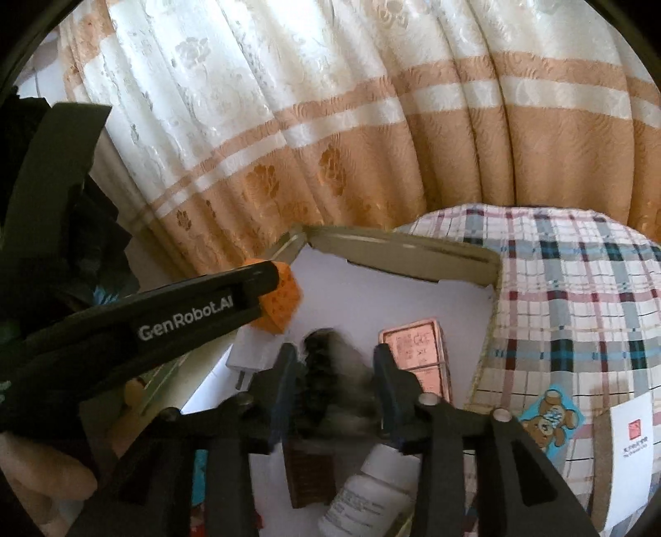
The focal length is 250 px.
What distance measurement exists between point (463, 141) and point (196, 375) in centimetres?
39.1

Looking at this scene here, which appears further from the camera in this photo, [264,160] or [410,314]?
[264,160]

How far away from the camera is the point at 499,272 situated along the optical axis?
0.133 metres

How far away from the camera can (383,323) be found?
0.189 m

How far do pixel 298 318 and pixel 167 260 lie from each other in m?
1.005

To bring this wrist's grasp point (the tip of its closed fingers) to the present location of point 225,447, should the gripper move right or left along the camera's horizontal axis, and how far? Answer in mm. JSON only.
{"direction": "left", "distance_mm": 29}

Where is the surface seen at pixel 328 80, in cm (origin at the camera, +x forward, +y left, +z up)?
(31.1, 0.8, 32.8)

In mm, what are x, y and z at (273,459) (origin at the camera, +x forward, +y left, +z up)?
(135, 40, -115)

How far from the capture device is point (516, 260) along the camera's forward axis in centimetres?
18.4

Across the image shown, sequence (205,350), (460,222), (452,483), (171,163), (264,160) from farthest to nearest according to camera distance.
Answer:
(171,163), (264,160), (460,222), (205,350), (452,483)

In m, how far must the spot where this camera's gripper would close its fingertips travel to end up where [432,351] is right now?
0.059

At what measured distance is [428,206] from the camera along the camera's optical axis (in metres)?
0.355

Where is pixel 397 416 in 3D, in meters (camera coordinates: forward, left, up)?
(0.067, -0.019, -0.040)

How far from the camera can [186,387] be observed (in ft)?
0.601

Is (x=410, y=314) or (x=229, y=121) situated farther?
(x=229, y=121)

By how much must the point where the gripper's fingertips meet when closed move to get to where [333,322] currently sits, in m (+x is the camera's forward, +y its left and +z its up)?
(0.075, 0.001, 0.006)

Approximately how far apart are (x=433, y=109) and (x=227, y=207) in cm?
50.6

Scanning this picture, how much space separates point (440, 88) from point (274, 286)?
295 millimetres

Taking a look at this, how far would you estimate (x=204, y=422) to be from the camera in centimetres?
6.2

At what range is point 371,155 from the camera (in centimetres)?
37.4

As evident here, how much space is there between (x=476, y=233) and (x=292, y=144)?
28.1cm

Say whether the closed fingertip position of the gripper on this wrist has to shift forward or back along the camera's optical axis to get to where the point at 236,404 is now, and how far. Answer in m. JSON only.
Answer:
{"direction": "back", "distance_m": 0.059}

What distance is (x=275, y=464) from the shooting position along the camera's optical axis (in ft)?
0.434

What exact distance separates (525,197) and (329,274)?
0.891 ft

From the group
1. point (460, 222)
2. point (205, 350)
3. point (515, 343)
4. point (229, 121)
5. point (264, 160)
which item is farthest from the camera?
point (264, 160)

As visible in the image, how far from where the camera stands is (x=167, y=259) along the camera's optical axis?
0.928 m

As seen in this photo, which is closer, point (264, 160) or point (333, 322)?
point (333, 322)
